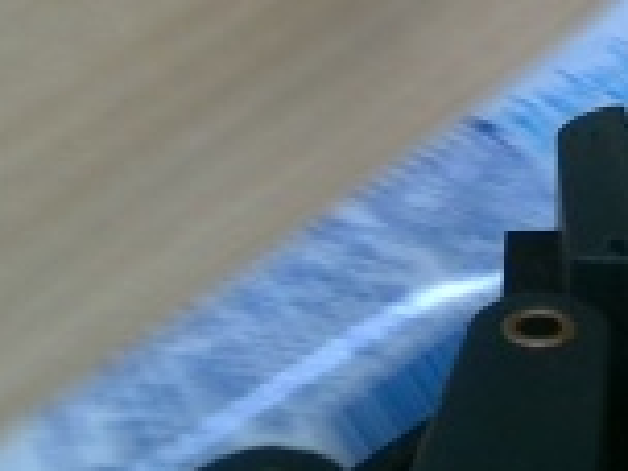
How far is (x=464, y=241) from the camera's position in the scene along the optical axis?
0.16m

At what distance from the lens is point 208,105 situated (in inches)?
7.17

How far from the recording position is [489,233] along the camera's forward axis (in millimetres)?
157

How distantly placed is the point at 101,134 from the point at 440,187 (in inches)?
2.64

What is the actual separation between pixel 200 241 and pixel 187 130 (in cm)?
2.4

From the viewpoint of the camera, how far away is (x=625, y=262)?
7.4 cm

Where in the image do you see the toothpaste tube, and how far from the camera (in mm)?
(344, 299), 160 mm

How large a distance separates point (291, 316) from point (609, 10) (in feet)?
0.28

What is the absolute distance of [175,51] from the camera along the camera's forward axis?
18.9 cm

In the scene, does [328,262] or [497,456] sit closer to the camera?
[497,456]

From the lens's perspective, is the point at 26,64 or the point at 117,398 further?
the point at 26,64

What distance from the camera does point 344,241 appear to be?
16.4 centimetres

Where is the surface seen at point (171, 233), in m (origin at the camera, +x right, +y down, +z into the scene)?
(-0.024, -0.001, 0.174)

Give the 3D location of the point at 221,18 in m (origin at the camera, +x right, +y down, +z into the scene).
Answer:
(-0.018, -0.045, 0.190)

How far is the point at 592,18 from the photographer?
0.17 meters

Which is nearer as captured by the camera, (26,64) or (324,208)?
(324,208)

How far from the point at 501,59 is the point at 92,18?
0.09 meters

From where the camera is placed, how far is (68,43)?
0.20 metres
